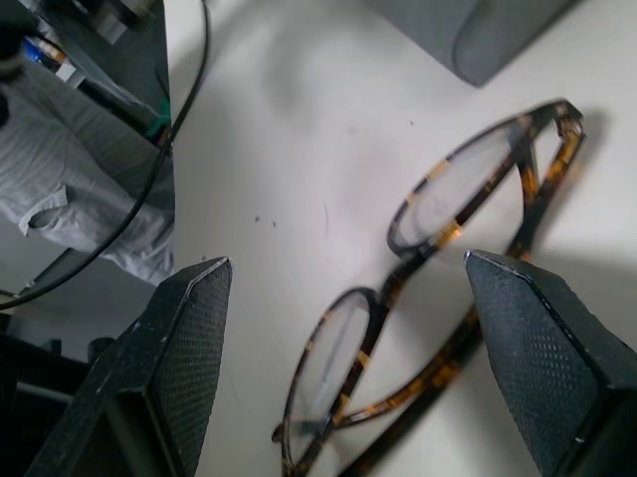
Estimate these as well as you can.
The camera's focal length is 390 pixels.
what depth is the surface at (445, 128) at
Roughly is fine. Say it as you would aloud.

six inches

Estimate how far from the lens the surface at (554, 223) is. Roughly is fine. Say it as you would aloud.

four inches

How far are the surface at (389, 67) and the surface at (554, 223) from each other? Roughly is fine. Say it as you would aloud.

four inches

distance from the surface at (273, 71) to the surface at (435, 287)? Roughly is fine. Say it as you would aloud.

eight inches

If you stretched a string from the surface at (445, 128) straight to the surface at (254, 118), how long would it be? Roughly is fine. Say it as you would aloud.

five inches

What depth would a depth sensor at the camera report for the surface at (435, 287)? Roughly is fine. Say it as you would aloud.

five inches

which one closer to camera, the surface at (389, 67) or the surface at (254, 118)?

the surface at (389, 67)

